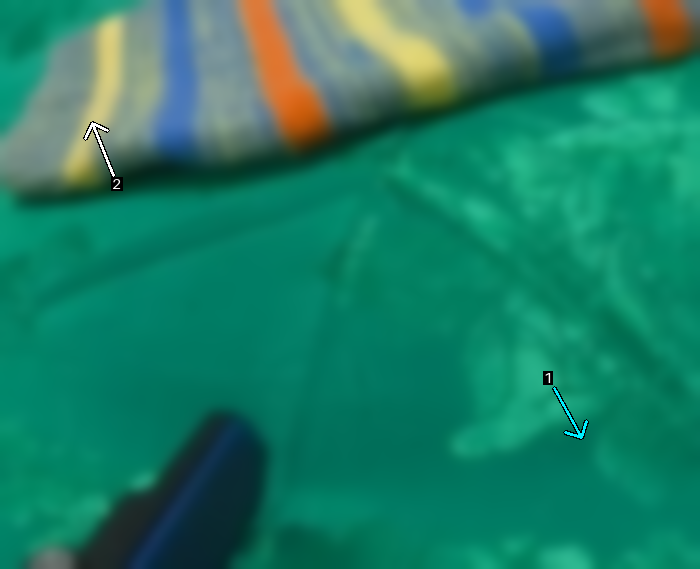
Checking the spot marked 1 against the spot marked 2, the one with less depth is the spot marked 1.
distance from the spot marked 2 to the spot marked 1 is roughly 0.146 metres
